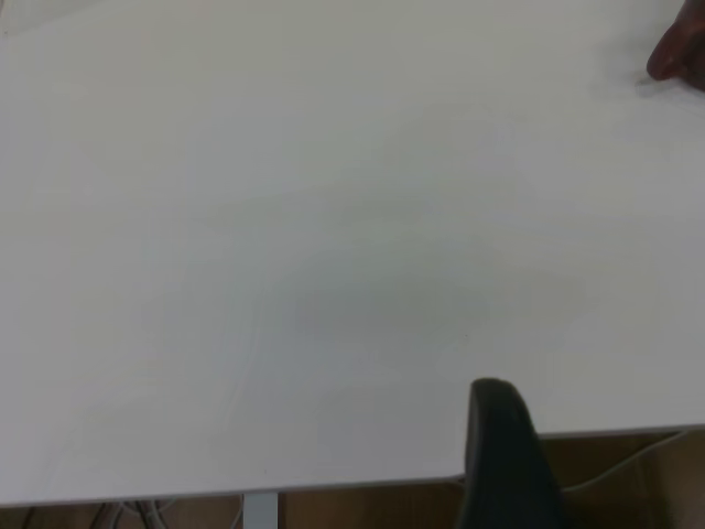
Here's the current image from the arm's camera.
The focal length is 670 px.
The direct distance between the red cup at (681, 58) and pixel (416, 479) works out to 38.0 centimeters.
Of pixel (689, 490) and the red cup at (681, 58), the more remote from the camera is pixel (689, 490).
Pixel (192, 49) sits 62.2 centimeters from the camera.
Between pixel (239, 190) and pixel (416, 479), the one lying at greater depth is pixel (239, 190).
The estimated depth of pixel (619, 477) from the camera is 103.7 centimeters.
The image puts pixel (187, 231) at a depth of 53.9 centimeters.
